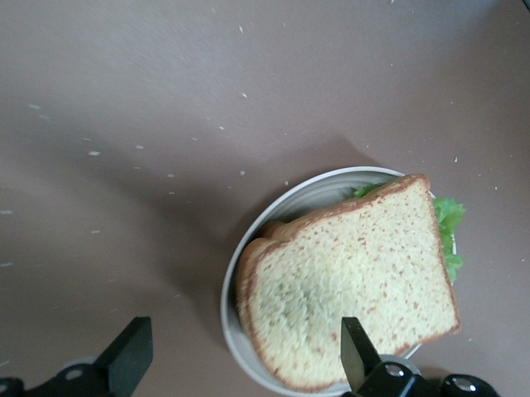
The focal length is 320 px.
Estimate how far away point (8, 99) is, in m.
0.180
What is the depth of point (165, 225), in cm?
22.3
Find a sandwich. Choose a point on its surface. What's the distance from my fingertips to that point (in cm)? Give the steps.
Where the fingertips would meet: pixel (247, 323), depth: about 16.4 cm
Sandwich: pixel (351, 289), depth: about 20.4 cm
Ahead = object depth - fingertip depth = 20.4 - 16.4 = 4.0 cm
Right of the fingertips: about 6.4 cm
Down from the fingertips: about -0.6 cm
Straight-line distance = sqrt(ahead^2 + right^2 + down^2) = sqrt(4.0^2 + 6.4^2 + (-0.6)^2) = 7.6 cm
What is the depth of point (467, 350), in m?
0.346
